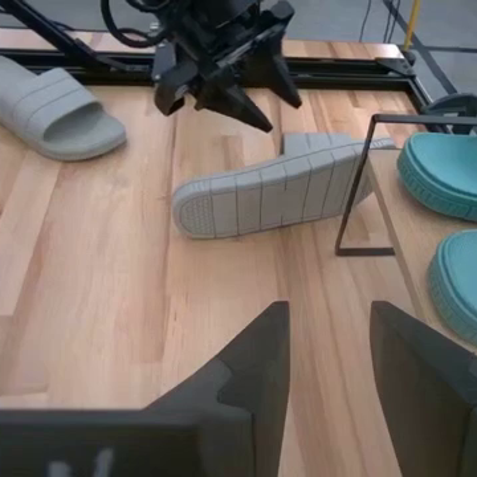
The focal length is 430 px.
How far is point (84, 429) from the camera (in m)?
0.034
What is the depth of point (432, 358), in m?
0.074
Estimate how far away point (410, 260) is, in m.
0.302
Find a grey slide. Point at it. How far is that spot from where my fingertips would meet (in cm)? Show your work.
Where the fingertips would meet: pixel (336, 314), depth ≈ 10.9 cm
Grey slide: pixel (43, 105), depth ≈ 53.6 cm
Forward = object depth - fingertip depth = 53.6 - 10.9 = 42.7 cm
Right of the fingertips ≈ -32.7 cm
Down from the fingertips ≈ -19.0 cm
Distance = √(forward² + right² + down²) = √(42.7² + (-32.7)² + (-19.0)²) = 57.0 cm
